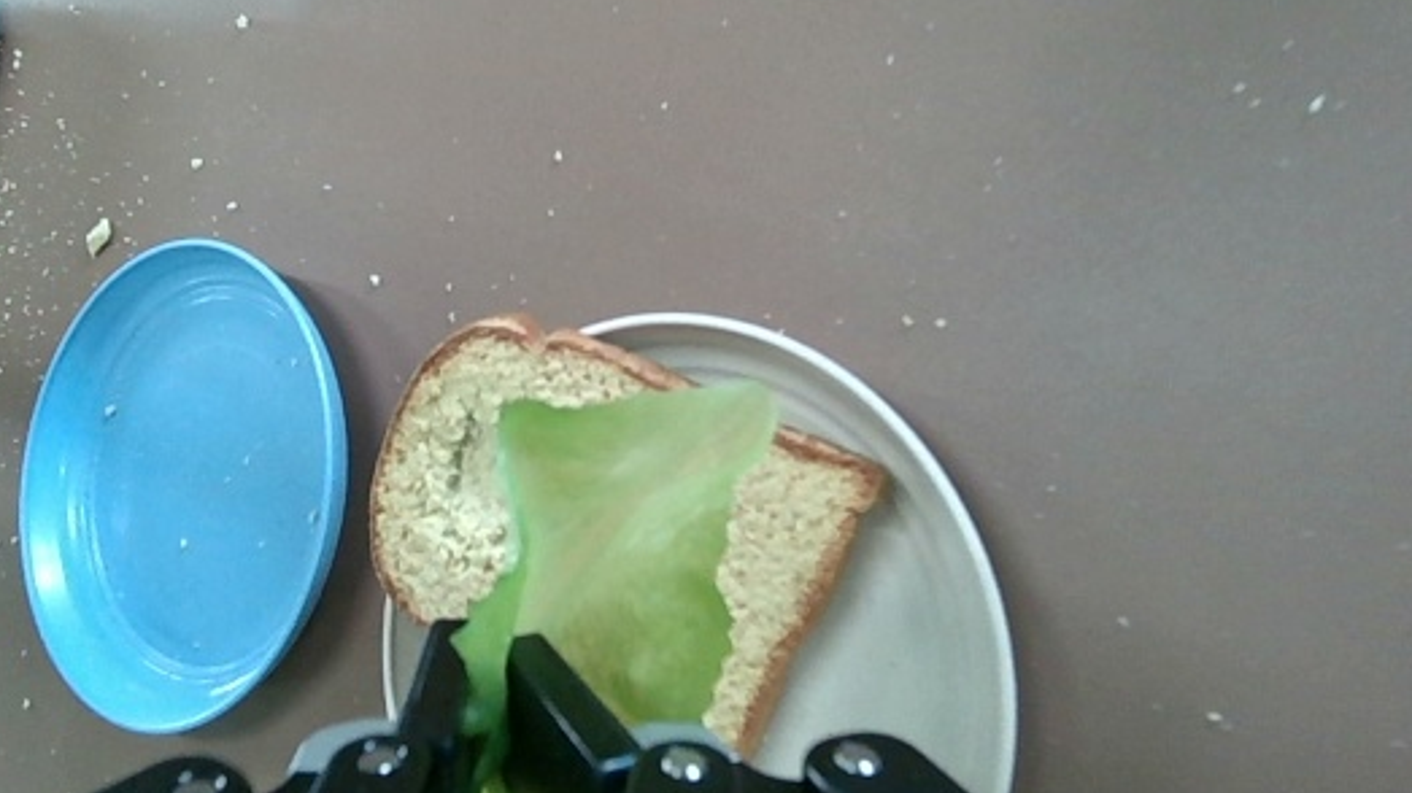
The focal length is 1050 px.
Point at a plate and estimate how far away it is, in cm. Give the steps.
Location: (182, 492)
Edge pixels: (182, 241), (182, 729)
Apparent span = 729 − 241 = 488 px
True span ≈ 19.7 cm
Distance = focal length × true span / apparent span = 1050 × 19.7 / 488 = 42.4 cm
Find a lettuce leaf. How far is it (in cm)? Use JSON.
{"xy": [619, 484], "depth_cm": 16.6}
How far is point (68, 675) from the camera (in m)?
0.434
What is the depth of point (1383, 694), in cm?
23.0
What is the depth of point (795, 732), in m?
0.291
